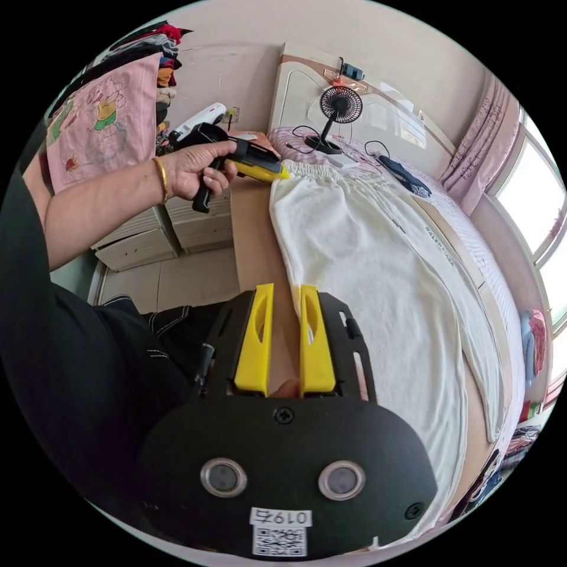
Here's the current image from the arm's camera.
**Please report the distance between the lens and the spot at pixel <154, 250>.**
The spot at pixel <154, 250> has a depth from the camera of 82.2 cm.

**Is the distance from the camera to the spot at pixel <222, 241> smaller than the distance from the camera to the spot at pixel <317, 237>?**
nope

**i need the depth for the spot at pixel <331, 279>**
The estimated depth of the spot at pixel <331, 279> from the camera is 26.2 cm.

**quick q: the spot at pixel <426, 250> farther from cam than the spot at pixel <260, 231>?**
yep

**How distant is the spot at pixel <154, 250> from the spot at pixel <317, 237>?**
Between the spot at pixel <317, 237> and the spot at pixel <154, 250>, the distance is 102.9 cm.

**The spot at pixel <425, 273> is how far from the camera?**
The camera sees the spot at pixel <425, 273> at a depth of 29.5 cm.

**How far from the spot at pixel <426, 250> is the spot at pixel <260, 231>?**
Between the spot at pixel <260, 231> and the spot at pixel <426, 250>, the distance is 47.7 cm.

